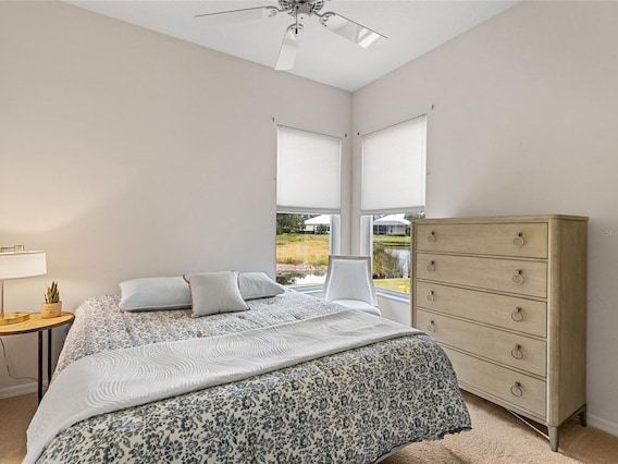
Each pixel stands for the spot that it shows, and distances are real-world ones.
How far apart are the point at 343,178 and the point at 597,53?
92.3 inches

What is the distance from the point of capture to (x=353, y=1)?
7.86 feet

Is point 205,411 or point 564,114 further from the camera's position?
point 564,114

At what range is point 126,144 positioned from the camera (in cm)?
263

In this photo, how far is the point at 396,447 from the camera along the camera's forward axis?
1.46 m

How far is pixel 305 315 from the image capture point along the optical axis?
7.03 ft

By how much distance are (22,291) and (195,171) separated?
63.0 inches

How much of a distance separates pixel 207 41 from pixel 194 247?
1.89 m

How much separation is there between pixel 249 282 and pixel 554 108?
2584 millimetres

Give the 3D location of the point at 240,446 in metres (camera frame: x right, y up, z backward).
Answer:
(-0.23, -0.70, -1.04)

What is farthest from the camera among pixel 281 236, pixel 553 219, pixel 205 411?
pixel 281 236

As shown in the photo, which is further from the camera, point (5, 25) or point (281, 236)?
point (281, 236)

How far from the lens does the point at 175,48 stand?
284 centimetres

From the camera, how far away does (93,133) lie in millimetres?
2496

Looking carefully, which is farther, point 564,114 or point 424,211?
point 424,211

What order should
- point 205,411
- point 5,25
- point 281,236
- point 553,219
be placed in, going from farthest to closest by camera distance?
point 281,236 → point 5,25 → point 553,219 → point 205,411

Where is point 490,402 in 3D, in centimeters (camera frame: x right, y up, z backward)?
(131, -124, -238)

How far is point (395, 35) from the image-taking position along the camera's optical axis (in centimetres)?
282

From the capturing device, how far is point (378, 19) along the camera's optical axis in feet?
8.47

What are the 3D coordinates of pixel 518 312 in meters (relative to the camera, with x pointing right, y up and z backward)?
(1.27, -0.49, -2.00)

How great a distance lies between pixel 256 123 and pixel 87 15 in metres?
1.58

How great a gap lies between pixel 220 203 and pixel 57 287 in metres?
1.44

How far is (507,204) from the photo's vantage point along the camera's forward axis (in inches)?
99.2
